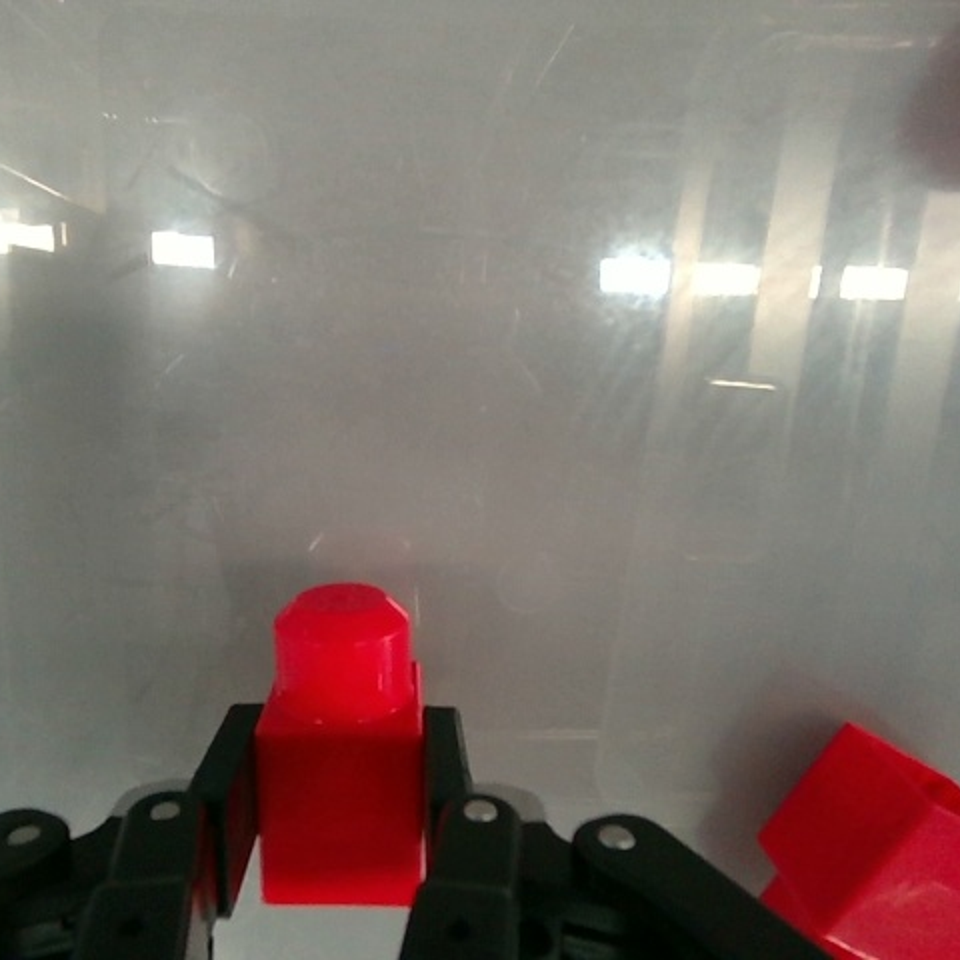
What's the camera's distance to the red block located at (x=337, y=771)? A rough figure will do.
14cm

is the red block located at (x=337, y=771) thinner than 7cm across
yes

